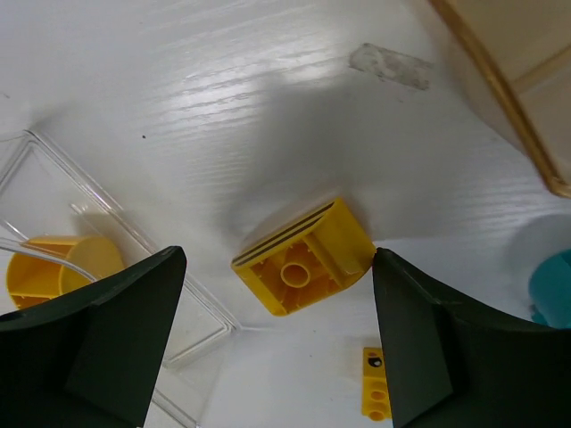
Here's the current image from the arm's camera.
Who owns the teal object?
I can't tell from the photo who owns it.

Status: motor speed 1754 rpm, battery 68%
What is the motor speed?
The motor speed is 1754 rpm.

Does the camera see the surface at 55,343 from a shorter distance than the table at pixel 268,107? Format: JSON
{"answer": true}

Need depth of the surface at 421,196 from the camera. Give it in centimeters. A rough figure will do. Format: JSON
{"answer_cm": 15}

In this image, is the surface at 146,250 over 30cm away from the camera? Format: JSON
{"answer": false}

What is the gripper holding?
Nothing, its jaws are open

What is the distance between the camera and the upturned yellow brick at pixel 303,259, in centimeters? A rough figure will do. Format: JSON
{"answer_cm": 15}

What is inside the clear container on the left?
A yellow brick is in the clear container on the left.

